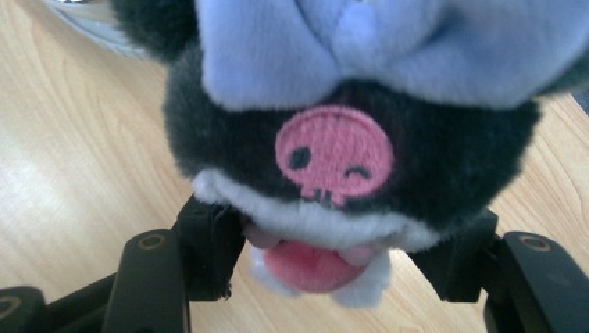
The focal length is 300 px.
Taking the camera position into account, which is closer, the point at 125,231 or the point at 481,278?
the point at 481,278

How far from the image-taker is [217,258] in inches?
2.96

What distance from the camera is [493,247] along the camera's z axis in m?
0.072

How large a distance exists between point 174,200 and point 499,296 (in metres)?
0.186

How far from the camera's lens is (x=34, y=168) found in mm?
195

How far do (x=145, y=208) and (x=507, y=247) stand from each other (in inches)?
7.87

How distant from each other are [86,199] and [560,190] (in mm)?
341

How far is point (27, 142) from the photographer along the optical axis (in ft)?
0.639

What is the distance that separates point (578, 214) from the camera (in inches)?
8.99

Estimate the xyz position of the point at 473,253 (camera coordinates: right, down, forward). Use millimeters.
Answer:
(44, 21, 73)

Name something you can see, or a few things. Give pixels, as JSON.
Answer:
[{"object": "plush toy", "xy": [347, 146]}]

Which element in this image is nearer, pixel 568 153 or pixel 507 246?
pixel 507 246

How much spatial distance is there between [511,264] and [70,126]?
24.0cm

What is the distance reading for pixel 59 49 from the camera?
197mm

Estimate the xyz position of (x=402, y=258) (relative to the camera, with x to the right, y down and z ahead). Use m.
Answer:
(0.079, 0.066, 0.217)

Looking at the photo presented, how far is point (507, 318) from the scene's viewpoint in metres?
0.064

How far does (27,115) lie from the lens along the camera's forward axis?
0.640 feet

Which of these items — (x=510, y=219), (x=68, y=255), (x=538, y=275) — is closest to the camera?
(x=538, y=275)
